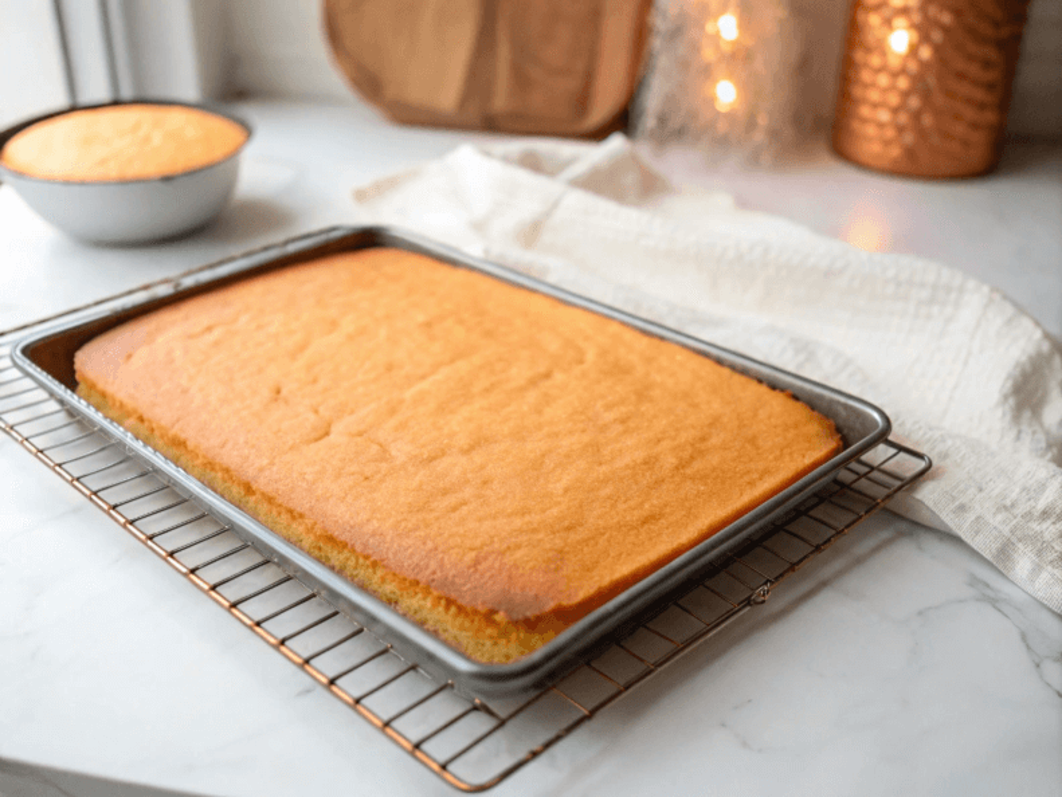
measured depth of the golden brown crust at pixel [451, 438] = 59.1 cm
point [132, 615] observed depth = 54.0 cm
point [803, 282] depth (from camera) = 74.8 cm
point [841, 627] depth from viewpoint = 54.0 cm
spatial distance point [841, 627] to the golden brown crust at pixel [451, 438] = 16.7 cm
depth reading for point [457, 298] = 71.7 cm
point [457, 298] ↔ point [803, 282] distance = 17.5 cm
